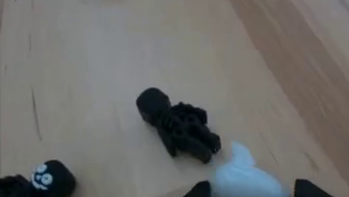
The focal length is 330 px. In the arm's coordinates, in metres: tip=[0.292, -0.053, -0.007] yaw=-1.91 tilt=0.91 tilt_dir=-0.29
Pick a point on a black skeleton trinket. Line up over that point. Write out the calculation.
Black skeleton trinket: at (180, 124)
Spot straight below the gripper: (251, 195)
Gap right in the image: about -0.024 m
Gap up in the image: about 0.025 m
Image right, in the arm's axes = (cos(yaw), sin(yaw)) = (cos(-1.91), sin(-1.91)) = (-0.333, -0.943)
Image up, in the arm's axes = (-sin(yaw), cos(yaw)) = (0.943, -0.333)
Move = gap right * image right + gap up * image up = -0.024 * (-0.333, -0.943) + 0.025 * (0.943, -0.333) = (0.032, 0.014) m
Goal = tip + move = (0.292, -0.053) + (0.032, 0.014) = (0.324, -0.039) m
Length of the move = sqrt(0.032^2 + 0.014^2) = 0.035 m
Lined up before moving (within 0.02 m)? 0.035 >= 0.02, so no
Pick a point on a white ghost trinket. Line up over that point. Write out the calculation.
White ghost trinket: at (247, 193)
Spot straight below the gripper: (251, 195)
Gap right in the image: about -0.001 m
Gap up in the image: about 0.000 m
Image right, in the arm's axes = (cos(yaw), sin(yaw)) = (cos(-1.91), sin(-1.91)) = (-0.333, -0.943)
Image up, in the arm's axes = (-sin(yaw), cos(yaw)) = (0.943, -0.333)
Move = gap right * image right + gap up * image up = -0.001 * (-0.333, -0.943) + 0.000 * (0.943, -0.333) = (0.000, 0.001) m
Goal = tip + move = (0.292, -0.053) + (0.000, 0.001) = (0.292, -0.052) m
Length of the move = sqrt(0.000^2 + 0.001^2) = 0.001 m
Lined up before moving (within 0.02 m)? 0.001 < 0.02, so yes
